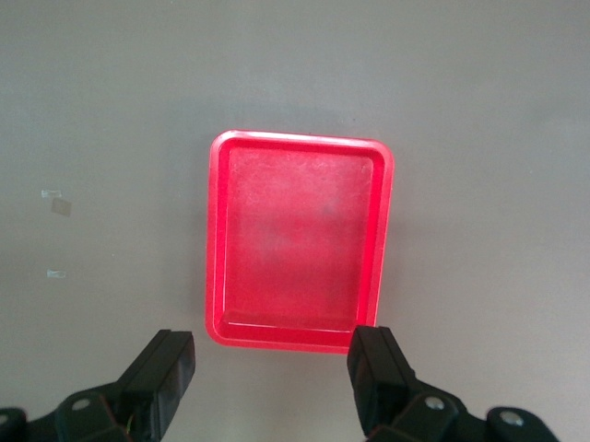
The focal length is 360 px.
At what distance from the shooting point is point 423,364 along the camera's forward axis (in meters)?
0.595

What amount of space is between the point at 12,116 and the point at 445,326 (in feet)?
2.463

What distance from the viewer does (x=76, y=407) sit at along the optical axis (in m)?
0.107

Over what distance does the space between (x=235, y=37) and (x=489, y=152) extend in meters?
0.411

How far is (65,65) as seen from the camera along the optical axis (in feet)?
1.702

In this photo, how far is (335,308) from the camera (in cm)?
57.8

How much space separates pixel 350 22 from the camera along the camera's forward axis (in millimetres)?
504

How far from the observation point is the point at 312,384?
1.979ft

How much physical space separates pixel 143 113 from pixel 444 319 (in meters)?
0.572

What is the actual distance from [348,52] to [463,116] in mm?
193

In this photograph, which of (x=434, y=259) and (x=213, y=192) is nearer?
(x=213, y=192)

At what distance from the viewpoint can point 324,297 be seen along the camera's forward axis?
0.575m

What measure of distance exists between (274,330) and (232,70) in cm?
40.6

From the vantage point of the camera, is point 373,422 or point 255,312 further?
point 255,312

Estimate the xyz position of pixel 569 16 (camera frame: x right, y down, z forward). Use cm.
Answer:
(38.2, -29.1, 49.9)

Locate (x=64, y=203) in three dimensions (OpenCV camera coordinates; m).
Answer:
(-0.365, -0.031, 0.554)

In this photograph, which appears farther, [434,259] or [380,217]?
[434,259]

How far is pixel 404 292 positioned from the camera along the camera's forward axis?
572mm

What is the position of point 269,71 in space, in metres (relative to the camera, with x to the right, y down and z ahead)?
(-0.040, -0.220, 0.517)

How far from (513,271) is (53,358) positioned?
0.774 metres

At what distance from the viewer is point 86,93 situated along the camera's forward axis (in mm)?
525
